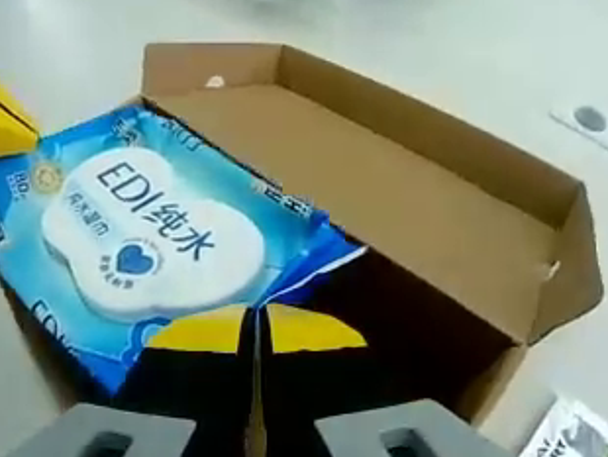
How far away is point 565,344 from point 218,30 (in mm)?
537

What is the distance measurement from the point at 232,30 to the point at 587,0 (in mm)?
630

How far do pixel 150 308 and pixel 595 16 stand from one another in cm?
73.5

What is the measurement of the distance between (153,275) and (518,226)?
0.230 m

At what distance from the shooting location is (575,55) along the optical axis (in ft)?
1.401

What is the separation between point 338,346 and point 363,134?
0.255 metres

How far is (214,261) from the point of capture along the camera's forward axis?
15.2 centimetres

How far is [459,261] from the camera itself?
201 millimetres

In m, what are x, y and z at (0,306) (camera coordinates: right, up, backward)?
(-0.237, -0.080, -0.268)

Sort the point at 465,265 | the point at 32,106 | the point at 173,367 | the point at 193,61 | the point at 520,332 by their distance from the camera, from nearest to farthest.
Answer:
1. the point at 173,367
2. the point at 520,332
3. the point at 465,265
4. the point at 193,61
5. the point at 32,106

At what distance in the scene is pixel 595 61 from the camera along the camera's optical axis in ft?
1.366

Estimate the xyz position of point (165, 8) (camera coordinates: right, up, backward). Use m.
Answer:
(-0.224, 0.352, -0.575)

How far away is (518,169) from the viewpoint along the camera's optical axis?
0.274 meters

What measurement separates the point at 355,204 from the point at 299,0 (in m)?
0.461

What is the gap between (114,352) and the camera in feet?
0.420

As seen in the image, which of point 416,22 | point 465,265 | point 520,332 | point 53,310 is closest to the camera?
point 53,310

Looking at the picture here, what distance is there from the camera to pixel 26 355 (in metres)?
0.246

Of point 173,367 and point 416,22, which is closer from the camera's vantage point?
point 173,367

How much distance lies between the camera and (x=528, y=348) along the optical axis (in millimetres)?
155

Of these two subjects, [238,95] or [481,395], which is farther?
[238,95]

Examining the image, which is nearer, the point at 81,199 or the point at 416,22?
the point at 81,199

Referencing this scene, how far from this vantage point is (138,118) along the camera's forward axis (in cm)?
20.6

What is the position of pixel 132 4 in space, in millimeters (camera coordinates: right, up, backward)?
(-304, 388, -607)
